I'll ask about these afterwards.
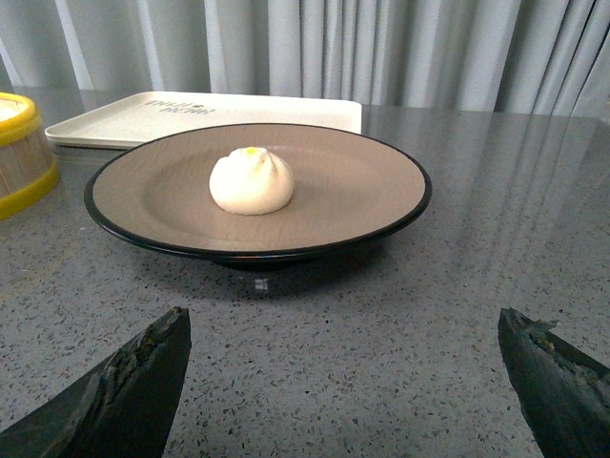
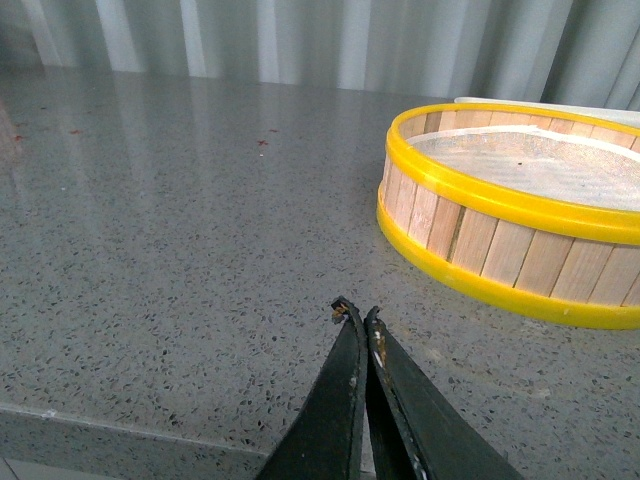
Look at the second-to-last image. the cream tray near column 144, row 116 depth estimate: 573 millimeters
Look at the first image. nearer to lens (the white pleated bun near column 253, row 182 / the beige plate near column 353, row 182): The white pleated bun
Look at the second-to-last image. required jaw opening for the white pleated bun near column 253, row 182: 58 millimeters
